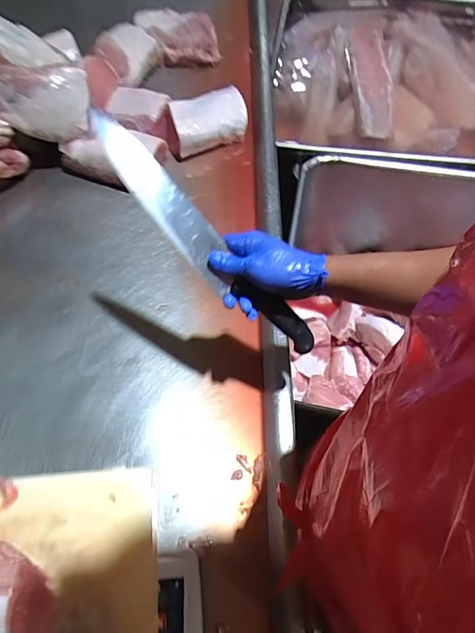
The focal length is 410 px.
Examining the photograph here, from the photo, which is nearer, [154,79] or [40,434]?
[40,434]

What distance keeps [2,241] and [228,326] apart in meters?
0.496

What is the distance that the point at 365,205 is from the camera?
3.747 ft

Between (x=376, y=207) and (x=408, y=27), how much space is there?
70.5 centimetres

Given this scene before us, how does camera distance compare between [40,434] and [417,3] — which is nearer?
[40,434]

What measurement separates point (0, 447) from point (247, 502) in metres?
0.392

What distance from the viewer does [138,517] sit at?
373 millimetres

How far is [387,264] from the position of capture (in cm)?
46.9

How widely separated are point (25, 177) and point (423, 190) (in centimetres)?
91.7

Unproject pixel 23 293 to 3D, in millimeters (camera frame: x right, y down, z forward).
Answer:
(-394, -32, 767)

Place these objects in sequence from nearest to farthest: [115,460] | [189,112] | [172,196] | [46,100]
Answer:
1. [172,196]
2. [115,460]
3. [46,100]
4. [189,112]

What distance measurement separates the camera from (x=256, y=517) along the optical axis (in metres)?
0.543

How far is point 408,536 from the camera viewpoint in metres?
0.179

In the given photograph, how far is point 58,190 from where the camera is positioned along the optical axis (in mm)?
920

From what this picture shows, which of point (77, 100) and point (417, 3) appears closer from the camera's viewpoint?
point (77, 100)

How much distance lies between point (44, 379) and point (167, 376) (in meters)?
0.202

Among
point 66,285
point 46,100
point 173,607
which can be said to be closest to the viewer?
point 173,607

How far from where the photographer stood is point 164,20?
1119 millimetres

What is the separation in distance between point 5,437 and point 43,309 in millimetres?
232

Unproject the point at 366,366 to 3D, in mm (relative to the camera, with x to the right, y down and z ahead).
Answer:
(362, 156, 1166)

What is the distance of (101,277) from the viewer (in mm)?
776

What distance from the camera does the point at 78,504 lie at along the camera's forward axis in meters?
0.379

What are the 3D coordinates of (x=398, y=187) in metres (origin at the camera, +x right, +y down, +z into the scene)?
(0.391, -0.295, 1.102)
